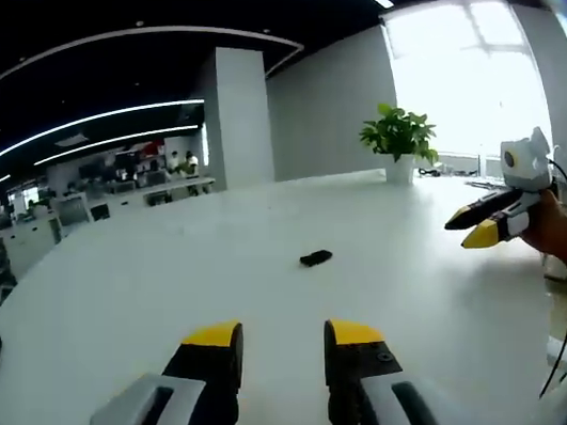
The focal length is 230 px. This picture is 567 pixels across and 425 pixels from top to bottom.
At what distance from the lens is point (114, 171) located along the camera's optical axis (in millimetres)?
3643

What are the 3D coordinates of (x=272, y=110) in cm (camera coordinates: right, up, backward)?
(-16.9, 171.6, -354.4)

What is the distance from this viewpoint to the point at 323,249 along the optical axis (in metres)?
0.324

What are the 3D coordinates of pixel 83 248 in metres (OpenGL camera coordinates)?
(-0.513, -0.088, -0.409)

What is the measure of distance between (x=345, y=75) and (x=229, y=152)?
5.601 ft

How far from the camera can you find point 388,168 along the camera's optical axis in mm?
916

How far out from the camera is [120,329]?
0.524 feet

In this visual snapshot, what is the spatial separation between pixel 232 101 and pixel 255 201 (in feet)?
7.285

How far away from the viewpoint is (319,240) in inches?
14.07

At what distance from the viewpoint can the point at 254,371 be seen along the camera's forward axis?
0.129 meters

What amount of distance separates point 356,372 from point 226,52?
3.096 metres

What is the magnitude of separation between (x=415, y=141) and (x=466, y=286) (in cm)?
79.4

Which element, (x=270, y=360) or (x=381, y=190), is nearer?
(x=270, y=360)

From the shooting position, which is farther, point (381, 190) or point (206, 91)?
point (206, 91)

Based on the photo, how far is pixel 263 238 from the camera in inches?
15.45

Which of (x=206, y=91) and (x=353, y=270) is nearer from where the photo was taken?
(x=353, y=270)

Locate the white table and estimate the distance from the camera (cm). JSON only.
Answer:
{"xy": [138, 303], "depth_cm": 20.7}

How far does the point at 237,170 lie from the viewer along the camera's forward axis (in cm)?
270.1

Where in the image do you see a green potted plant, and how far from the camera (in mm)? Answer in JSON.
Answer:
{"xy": [399, 141], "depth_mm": 815}

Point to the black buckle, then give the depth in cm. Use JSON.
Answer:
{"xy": [316, 258], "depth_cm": 28.8}
